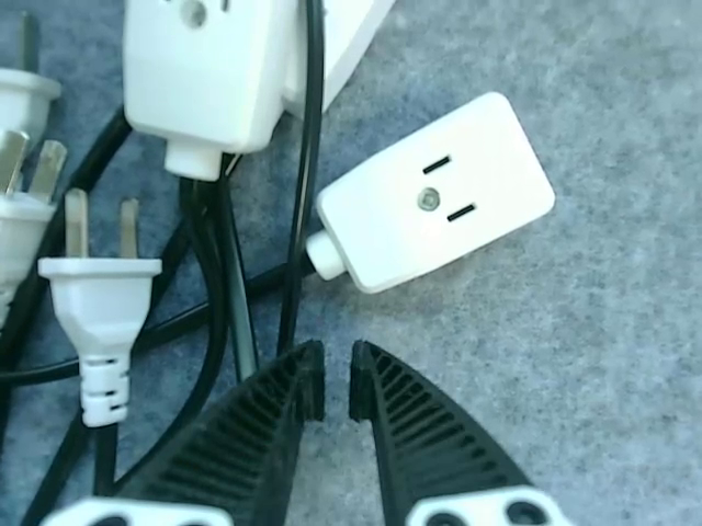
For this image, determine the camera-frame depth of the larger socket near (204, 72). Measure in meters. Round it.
0.10 m.
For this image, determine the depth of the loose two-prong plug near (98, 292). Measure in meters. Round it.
0.11 m.
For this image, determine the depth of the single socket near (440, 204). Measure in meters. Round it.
0.11 m.
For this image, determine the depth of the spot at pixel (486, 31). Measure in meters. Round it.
0.13 m.
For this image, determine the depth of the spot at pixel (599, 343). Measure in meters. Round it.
0.13 m.
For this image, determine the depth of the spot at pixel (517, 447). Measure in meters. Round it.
0.13 m.
